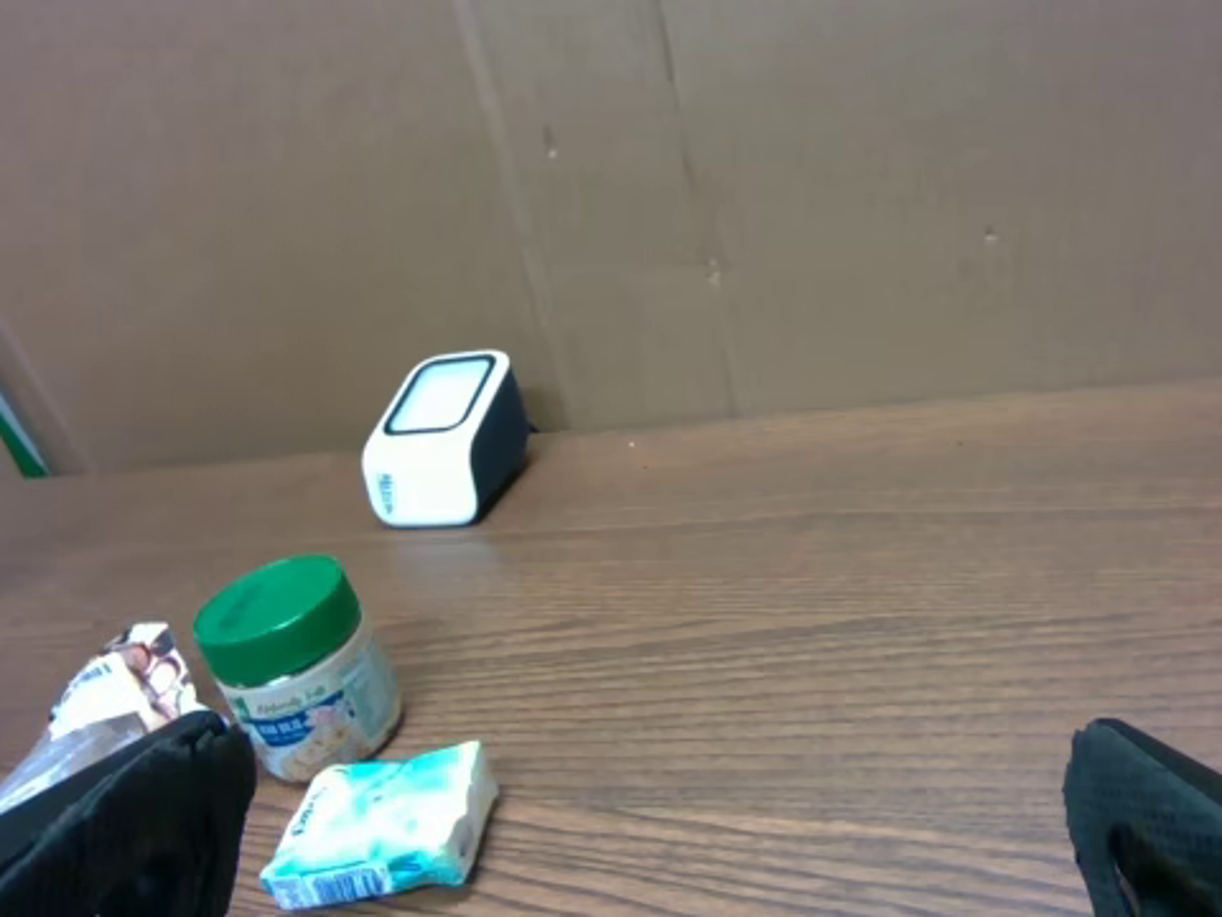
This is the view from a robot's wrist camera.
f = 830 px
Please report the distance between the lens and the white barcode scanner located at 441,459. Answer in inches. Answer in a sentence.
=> The white barcode scanner located at 441,459 is at a depth of 22.1 inches.
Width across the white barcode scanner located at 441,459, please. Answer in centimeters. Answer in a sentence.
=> The estimated width of the white barcode scanner located at 441,459 is 11.1 centimeters.
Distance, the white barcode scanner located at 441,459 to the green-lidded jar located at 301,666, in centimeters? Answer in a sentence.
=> The Euclidean distance from the white barcode scanner located at 441,459 to the green-lidded jar located at 301,666 measures 22.9 centimeters.
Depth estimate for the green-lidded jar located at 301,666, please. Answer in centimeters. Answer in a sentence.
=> From where the picture was taken, the green-lidded jar located at 301,666 is about 34.9 centimeters away.
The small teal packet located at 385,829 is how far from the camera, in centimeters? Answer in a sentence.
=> The small teal packet located at 385,829 lies at roughly 30.2 centimeters from the camera.
